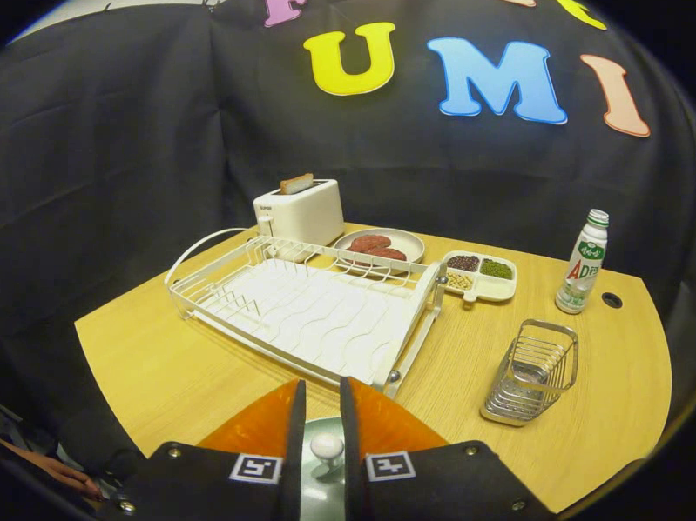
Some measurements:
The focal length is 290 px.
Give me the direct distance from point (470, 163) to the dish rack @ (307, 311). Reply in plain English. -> My estimate is 0.591m.
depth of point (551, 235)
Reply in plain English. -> Point (551, 235) sits about 0.633m away.
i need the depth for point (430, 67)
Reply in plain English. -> I'd estimate 0.562m.
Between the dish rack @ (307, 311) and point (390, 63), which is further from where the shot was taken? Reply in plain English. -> point (390, 63)
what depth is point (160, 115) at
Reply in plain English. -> Maybe 0.664m.
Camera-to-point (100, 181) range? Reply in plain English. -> The camera is 0.578m from point (100, 181).
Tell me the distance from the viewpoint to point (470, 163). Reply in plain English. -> That's 0.662m.
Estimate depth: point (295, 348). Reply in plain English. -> Estimated at 0.372m.
